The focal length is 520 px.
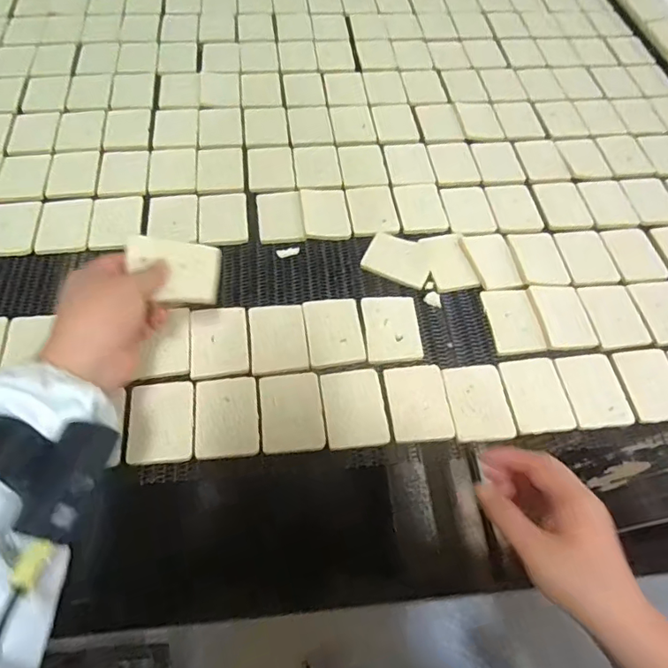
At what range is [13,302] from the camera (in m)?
0.552

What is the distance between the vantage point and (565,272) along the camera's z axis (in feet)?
1.978

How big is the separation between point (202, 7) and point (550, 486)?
0.910 m

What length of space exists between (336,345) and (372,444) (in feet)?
0.363

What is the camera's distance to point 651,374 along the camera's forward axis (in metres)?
0.535

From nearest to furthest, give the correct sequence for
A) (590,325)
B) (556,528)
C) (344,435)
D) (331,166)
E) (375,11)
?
(556,528), (344,435), (590,325), (331,166), (375,11)

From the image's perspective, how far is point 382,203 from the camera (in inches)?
25.59

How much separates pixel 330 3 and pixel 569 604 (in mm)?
949

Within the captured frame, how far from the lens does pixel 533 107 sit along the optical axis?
769mm

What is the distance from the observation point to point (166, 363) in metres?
0.513

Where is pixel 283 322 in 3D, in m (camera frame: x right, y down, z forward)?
(-0.054, -0.013, 0.548)

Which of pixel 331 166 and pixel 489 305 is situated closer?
pixel 489 305

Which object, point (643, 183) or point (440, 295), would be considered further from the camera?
point (643, 183)

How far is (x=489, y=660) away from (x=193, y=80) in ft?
2.749

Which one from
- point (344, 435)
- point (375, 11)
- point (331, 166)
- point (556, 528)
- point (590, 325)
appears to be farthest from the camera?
point (375, 11)

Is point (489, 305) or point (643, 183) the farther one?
point (643, 183)

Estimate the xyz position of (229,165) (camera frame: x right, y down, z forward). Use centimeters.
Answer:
(-13.6, -21.9, 67.5)

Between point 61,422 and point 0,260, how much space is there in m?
0.346

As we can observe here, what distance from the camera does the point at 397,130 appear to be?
2.378 feet

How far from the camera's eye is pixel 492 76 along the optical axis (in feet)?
2.639

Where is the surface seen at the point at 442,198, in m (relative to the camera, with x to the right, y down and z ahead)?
(0.138, -0.173, 0.661)

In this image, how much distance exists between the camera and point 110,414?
13.67 inches

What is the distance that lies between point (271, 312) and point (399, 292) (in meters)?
0.147
